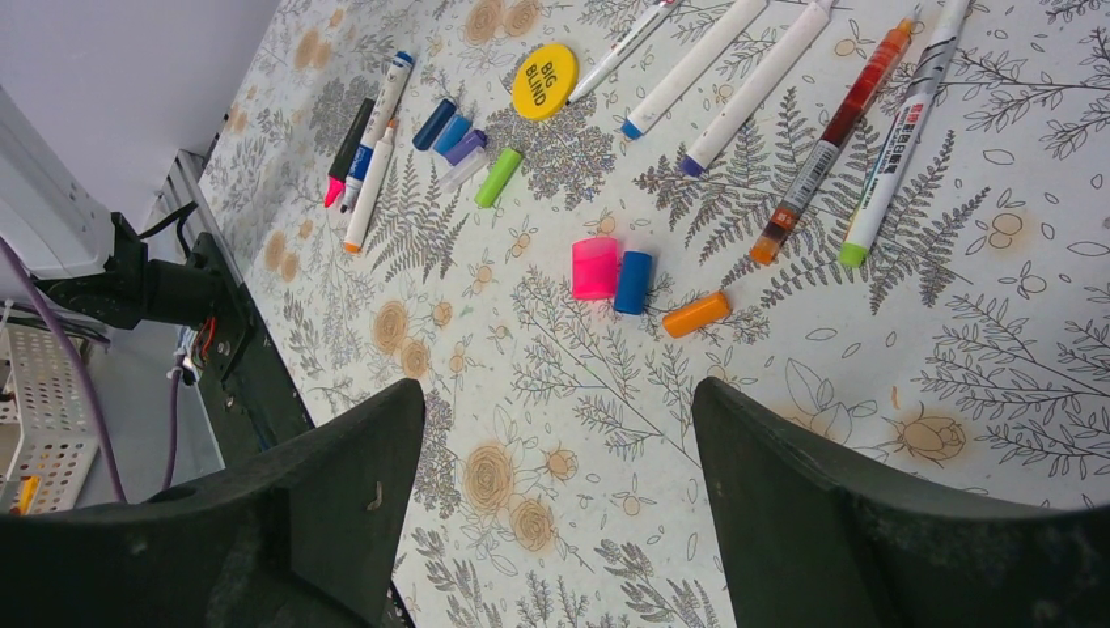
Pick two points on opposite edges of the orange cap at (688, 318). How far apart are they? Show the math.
Actual span ≈ 3.1 cm
Opposite edges: (666, 329), (727, 301)
Span in pixels = √((727 − 666)² + (329 − 301)²) = 67 px
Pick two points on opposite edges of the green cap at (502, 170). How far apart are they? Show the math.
Actual span ≈ 4.2 cm
Opposite edges: (480, 206), (515, 150)
Span in pixels = √((515 − 480)² + (206 − 150)²) = 66 px
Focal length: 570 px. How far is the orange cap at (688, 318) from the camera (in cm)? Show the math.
Distance = focal length × actual span / span in pixels = 570 × 3.1 / 67 = 26.4 cm
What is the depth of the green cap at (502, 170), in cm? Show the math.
Distance = focal length × actual span / span in pixels = 570 × 4.2 / 66 = 36.3 cm
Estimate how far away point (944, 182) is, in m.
0.222
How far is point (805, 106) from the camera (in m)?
0.261
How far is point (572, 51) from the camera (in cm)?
35.5
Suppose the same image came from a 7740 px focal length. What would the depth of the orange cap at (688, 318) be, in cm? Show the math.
Distance = focal length × actual span / span in pixels = 7740 × 3.1 / 67 = 358.1 cm
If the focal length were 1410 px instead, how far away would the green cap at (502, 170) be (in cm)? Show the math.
Distance = focal length × actual span / span in pixels = 1410 × 4.2 / 66 = 89.7 cm
